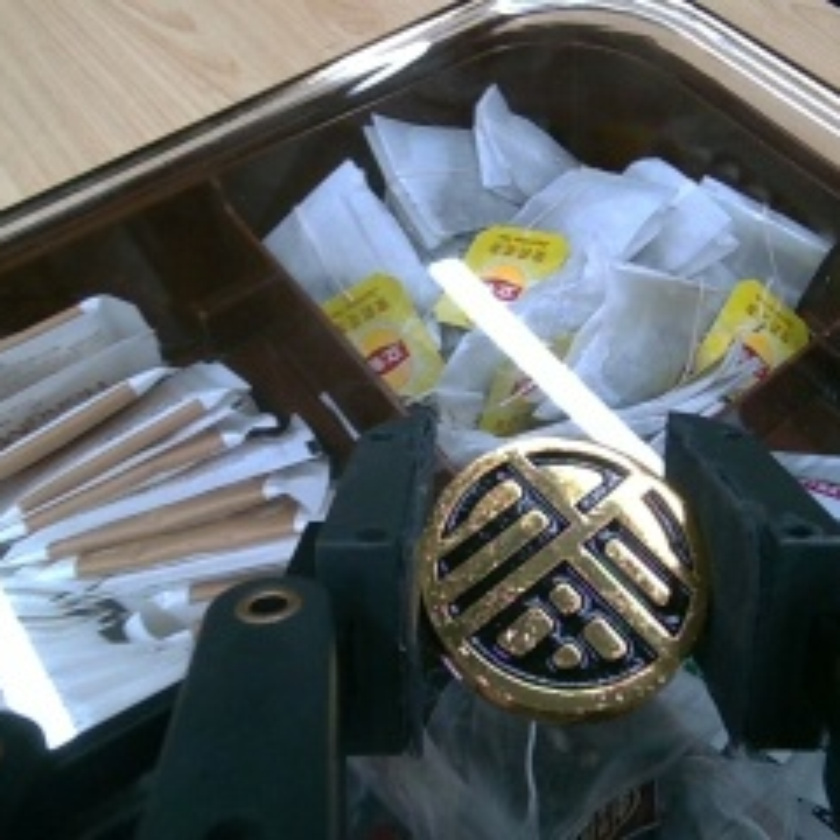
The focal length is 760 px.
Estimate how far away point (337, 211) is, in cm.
19.8
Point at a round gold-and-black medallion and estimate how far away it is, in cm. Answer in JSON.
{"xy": [561, 568], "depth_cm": 8.1}
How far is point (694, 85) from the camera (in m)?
0.21
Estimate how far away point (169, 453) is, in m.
0.17
